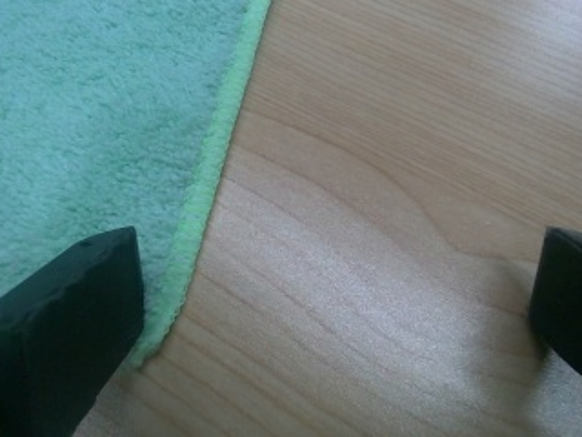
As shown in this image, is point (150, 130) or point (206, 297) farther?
point (150, 130)

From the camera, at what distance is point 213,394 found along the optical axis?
0.09m

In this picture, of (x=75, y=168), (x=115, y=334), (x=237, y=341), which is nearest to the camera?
(x=115, y=334)

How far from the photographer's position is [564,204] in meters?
0.11

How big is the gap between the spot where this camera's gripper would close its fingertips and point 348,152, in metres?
0.03

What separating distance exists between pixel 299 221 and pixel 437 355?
0.156 ft

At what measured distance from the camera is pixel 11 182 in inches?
3.99

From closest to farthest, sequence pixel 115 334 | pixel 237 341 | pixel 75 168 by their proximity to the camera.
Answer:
pixel 115 334 → pixel 237 341 → pixel 75 168

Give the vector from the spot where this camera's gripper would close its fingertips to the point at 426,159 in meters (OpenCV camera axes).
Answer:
(0.027, -0.023, 0.001)

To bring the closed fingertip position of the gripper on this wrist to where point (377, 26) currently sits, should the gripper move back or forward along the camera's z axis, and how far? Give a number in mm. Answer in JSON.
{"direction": "forward", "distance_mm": 22}

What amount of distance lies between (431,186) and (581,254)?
45 mm

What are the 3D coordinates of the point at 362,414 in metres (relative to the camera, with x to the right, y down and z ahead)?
(0.016, 0.044, 0.088)

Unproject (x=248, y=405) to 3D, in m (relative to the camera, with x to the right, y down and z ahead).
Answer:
(-0.010, 0.042, 0.089)

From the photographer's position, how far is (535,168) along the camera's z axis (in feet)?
0.36

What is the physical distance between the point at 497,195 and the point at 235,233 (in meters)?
0.07

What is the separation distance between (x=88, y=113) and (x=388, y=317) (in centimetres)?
10.6

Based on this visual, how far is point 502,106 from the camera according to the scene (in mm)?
119

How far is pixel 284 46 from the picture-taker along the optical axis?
13.2 cm

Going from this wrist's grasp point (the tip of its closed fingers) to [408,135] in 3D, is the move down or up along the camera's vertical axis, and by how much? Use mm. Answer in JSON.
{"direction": "up", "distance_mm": 31}

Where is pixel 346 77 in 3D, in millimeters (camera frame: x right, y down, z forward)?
(18, -45, 126)

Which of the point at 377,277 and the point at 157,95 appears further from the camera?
the point at 157,95

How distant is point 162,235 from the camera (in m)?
0.11

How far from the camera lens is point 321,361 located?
0.09 m

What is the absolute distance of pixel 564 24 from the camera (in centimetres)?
13.2

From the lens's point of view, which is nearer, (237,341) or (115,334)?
(115,334)

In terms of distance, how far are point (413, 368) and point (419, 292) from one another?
1.8 cm
